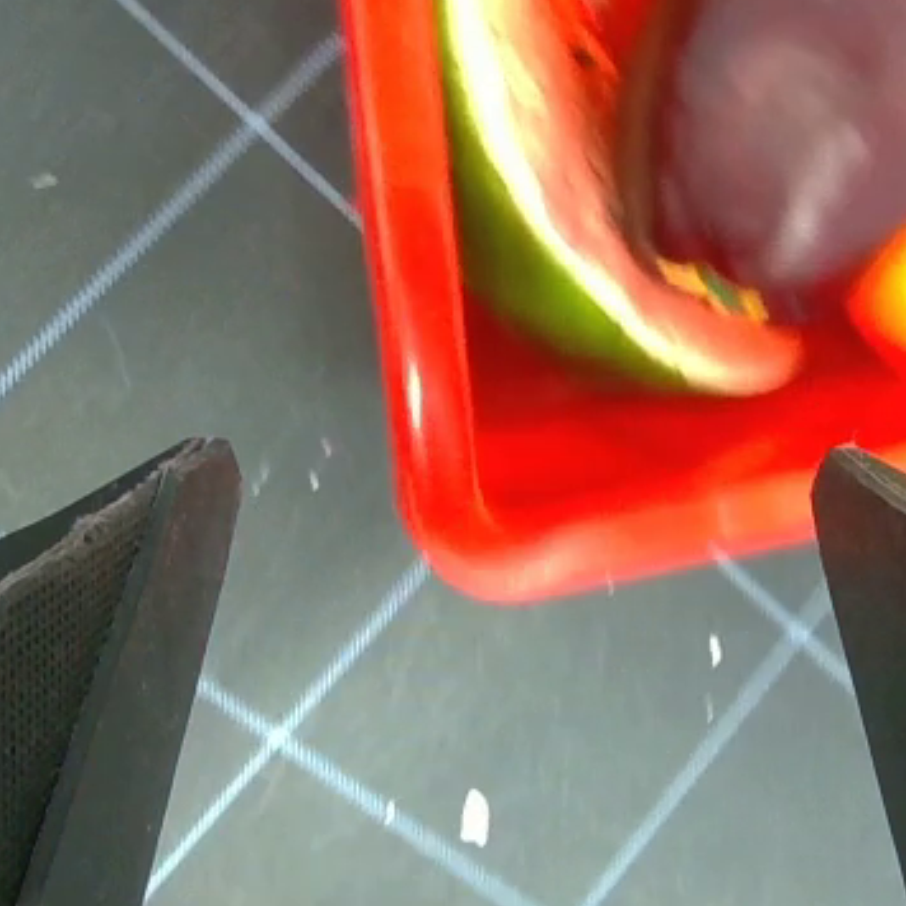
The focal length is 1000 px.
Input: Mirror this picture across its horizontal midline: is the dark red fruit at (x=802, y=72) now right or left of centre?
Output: Right.
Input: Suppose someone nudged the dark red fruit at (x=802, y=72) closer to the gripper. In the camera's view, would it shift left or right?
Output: Left.
